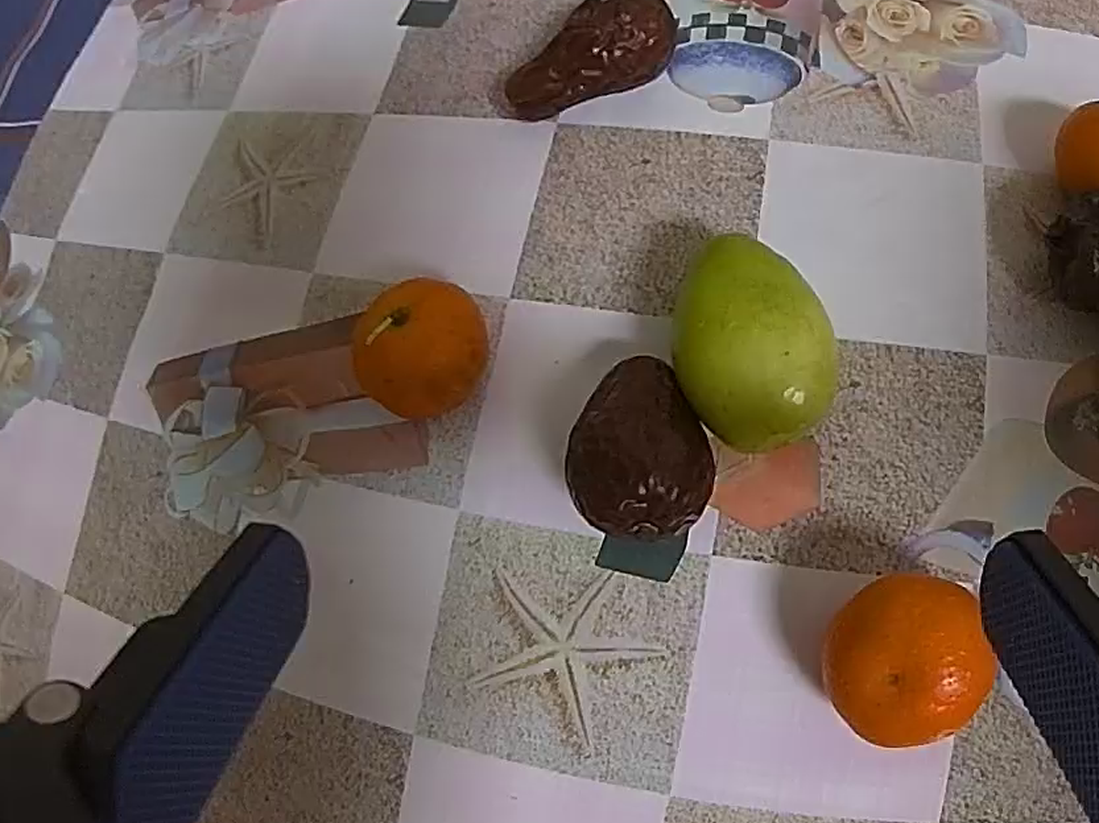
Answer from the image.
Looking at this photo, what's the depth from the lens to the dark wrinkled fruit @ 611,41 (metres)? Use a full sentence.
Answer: The distance between the lens and the dark wrinkled fruit @ 611,41 is 0.226 m.
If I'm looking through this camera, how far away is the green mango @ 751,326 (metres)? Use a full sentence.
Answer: Looking through the camera, the green mango @ 751,326 is about 0.177 m away.
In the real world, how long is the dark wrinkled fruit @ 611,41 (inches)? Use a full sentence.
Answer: The true length of the dark wrinkled fruit @ 611,41, not its pixel size, is 2.1 in.
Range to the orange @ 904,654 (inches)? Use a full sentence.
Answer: From the viewpoint of this photo, the orange @ 904,654 is 5.8 in away.
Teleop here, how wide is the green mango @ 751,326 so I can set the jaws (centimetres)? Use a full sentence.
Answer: The physical width of the green mango @ 751,326 comes out to 3.6 cm.
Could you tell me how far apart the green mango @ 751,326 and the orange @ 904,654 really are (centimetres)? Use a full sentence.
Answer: The distance separating the green mango @ 751,326 and the orange @ 904,654 is roughly 7.8 cm.
